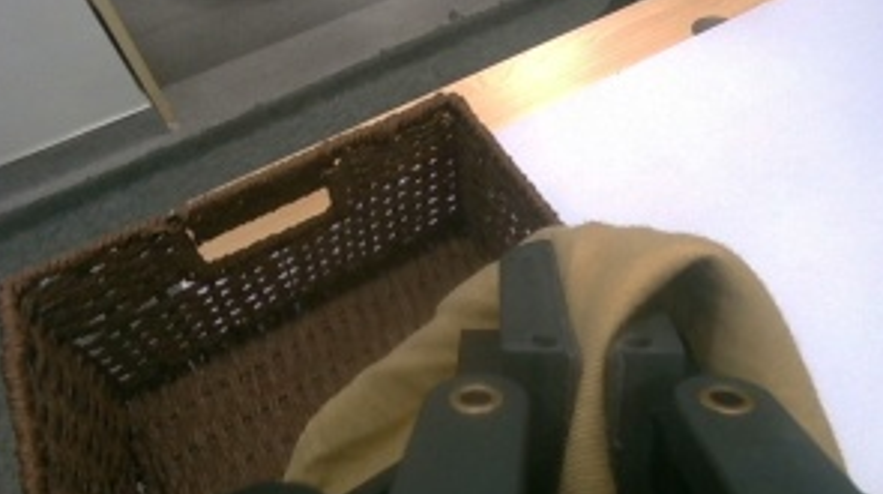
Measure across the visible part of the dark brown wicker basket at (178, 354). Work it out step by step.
Actual size ≈ 28.2 cm
Edges: (25, 484), (453, 100)
Size in the image = sqrt((453 - 25)^2 + (484 - 100)^2) = 575 px
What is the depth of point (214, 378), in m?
0.410
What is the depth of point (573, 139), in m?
0.539
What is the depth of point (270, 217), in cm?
41.0
